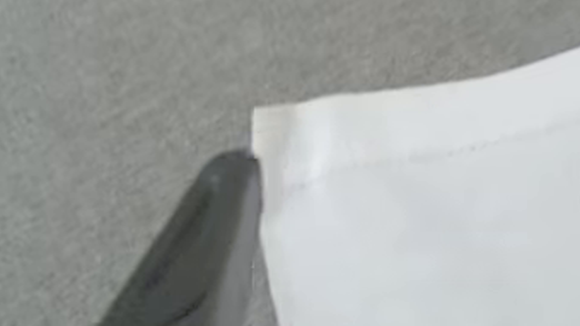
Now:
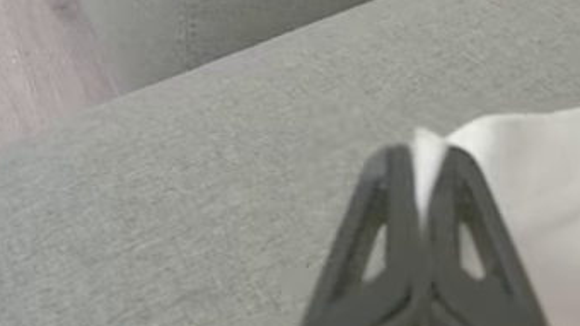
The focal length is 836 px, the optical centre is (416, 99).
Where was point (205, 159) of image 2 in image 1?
out of view
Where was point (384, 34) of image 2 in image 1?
out of view
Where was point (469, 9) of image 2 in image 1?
out of view
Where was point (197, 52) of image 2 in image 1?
out of view
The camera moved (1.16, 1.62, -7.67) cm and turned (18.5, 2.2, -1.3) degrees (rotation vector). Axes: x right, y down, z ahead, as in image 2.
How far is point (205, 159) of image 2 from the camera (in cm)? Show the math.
Same point in image 1: out of view, so can't triangulate
Depth by eye ≈ 28.4 cm
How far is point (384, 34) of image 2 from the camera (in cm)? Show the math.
Same point in image 1: out of view, so can't triangulate
Depth by eye ≈ 33.5 cm
